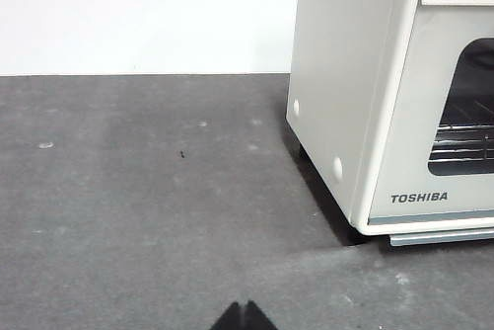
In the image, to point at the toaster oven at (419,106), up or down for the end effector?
Up.
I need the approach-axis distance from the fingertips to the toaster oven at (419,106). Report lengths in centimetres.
About 16.4 centimeters.
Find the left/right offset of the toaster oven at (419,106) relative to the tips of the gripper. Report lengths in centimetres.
10.2 centimeters to the right.
